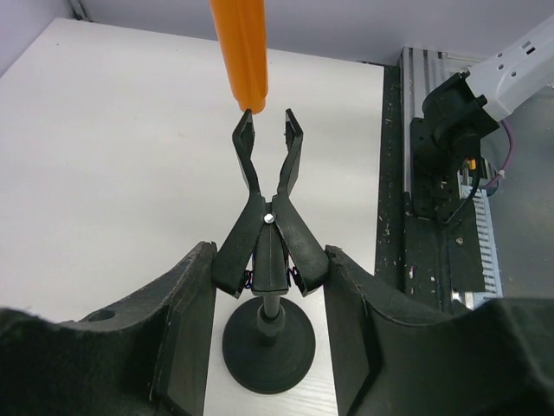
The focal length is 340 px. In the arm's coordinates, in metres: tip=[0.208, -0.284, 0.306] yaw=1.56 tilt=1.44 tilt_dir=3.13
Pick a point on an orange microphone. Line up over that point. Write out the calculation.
Orange microphone: pixel (239, 19)
Where the gripper would land: (270, 251)
Error right in the image ≈ -0.019 m
Error up in the image ≈ 0.143 m
Image right, in the arm's axes = (cos(yaw), sin(yaw)) = (cos(1.56), sin(1.56)) = (0.011, 1.000)
Image up, in the arm's axes = (-sin(yaw), cos(yaw)) = (-1.000, 0.011)
Move = error right × image right + error up × image up = -0.019 × (0.011, 1.000) + 0.143 × (-1.000, 0.011) = (-0.143, -0.017) m
Goal = tip + move = (0.208, -0.284) + (-0.143, -0.017) = (0.065, -0.301) m
Distance to move = √((-0.143)² + (-0.017)²) = 0.144 m
Lined up before moving (within 0.02 m)? 0.144 ≥ 0.02, so no
